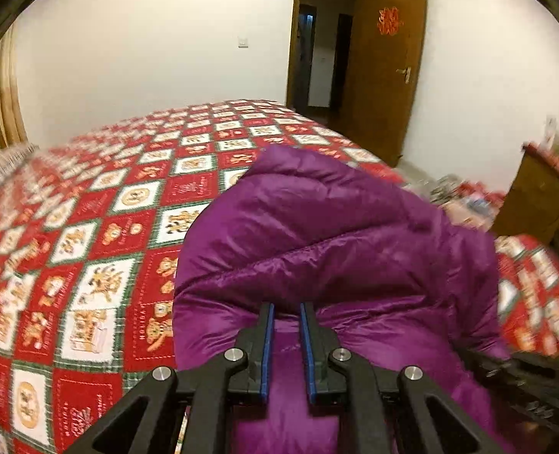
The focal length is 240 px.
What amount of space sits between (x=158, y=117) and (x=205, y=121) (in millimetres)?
367

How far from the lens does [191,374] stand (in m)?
0.068

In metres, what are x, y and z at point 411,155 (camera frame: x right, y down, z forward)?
(1.204, -0.685, 1.865)

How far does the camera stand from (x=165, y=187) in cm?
39.2

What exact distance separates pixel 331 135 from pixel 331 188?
589 mm

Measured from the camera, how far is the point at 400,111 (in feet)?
5.696

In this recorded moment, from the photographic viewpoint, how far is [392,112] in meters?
1.823

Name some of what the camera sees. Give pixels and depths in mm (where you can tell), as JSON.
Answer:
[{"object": "bed", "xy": [90, 232], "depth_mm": 291}, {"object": "brown open door", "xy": [382, 71], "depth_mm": 1733}, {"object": "wooden dresser", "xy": [543, 206]}]

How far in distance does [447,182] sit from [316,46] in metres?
3.023

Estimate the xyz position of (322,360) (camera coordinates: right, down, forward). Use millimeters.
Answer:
(16, 49, 76)

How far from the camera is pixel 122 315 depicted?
0.193m

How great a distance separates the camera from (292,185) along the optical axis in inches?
6.41

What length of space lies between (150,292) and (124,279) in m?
0.046

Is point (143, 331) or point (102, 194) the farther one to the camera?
point (102, 194)

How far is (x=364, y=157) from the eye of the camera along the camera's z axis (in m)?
0.551

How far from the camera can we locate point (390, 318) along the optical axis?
12.3 cm

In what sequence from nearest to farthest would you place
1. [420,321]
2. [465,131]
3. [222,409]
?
[222,409], [420,321], [465,131]

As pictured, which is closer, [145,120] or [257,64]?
[145,120]
